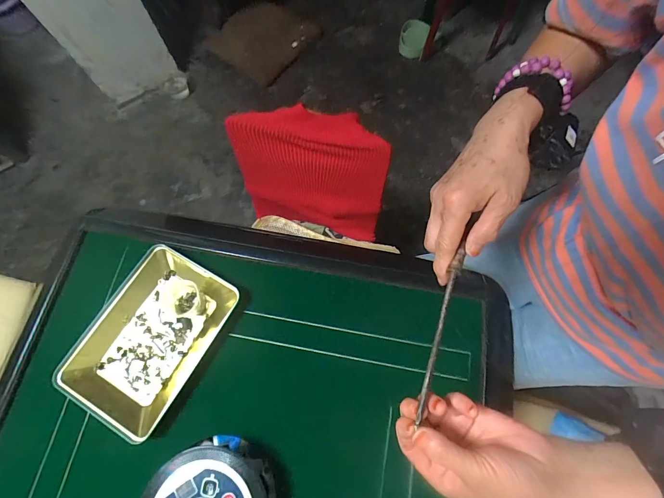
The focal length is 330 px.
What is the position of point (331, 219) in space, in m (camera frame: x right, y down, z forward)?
(-0.002, -0.085, 0.947)

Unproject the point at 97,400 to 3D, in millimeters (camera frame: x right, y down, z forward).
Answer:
(-410, 265, 577)

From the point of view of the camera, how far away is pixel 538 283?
45.9 centimetres

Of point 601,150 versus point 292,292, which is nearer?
point 601,150

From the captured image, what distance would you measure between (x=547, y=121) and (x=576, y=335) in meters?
0.298

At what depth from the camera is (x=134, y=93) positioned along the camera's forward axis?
1659 millimetres

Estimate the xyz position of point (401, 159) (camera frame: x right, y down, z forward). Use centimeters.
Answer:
(35.0, -44.9, 165.6)

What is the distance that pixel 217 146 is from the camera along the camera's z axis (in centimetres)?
166.0

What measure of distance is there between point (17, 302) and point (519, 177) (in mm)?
1147

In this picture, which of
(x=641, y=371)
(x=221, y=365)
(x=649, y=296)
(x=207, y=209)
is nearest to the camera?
(x=649, y=296)

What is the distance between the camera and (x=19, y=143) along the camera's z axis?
161.2cm

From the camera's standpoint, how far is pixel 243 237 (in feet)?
2.296

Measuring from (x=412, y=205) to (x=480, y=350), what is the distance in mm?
1132

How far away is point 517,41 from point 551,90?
1.848m

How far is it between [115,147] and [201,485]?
66.32 inches

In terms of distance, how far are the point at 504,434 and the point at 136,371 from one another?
60.1 centimetres

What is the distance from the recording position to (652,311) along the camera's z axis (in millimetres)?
286

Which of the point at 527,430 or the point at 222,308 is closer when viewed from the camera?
the point at 527,430

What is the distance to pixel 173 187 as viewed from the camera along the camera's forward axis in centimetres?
154.4

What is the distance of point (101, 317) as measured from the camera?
24.48 inches

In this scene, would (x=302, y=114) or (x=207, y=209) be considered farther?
(x=207, y=209)

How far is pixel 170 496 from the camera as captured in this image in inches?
19.52

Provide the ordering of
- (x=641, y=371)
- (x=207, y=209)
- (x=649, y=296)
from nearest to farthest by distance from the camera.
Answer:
(x=649, y=296), (x=641, y=371), (x=207, y=209)
